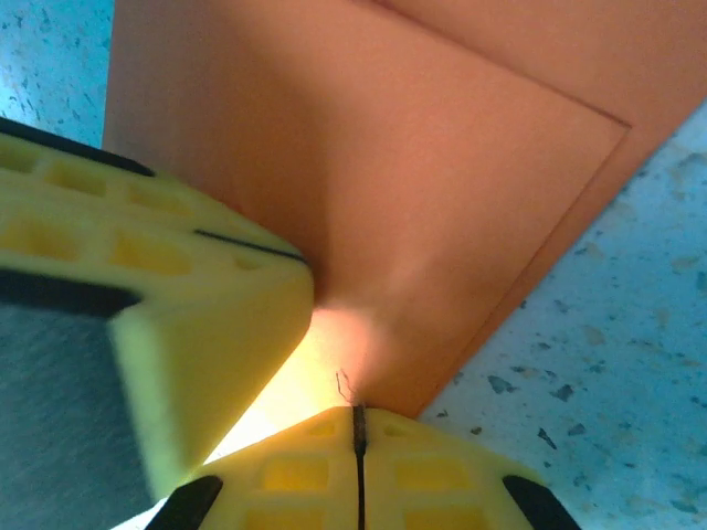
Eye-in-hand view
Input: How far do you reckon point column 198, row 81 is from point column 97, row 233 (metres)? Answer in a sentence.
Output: It comes to 0.040 meters.
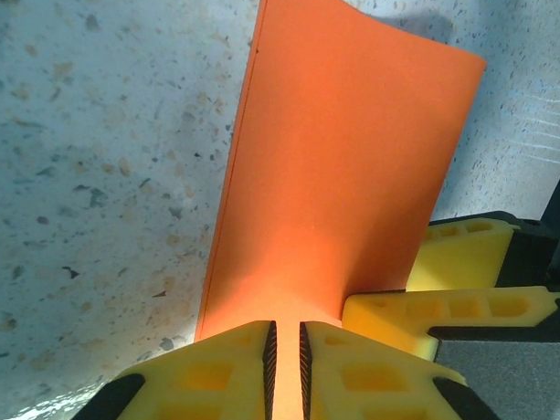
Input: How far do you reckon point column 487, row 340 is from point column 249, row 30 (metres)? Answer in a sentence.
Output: It comes to 0.094 meters.
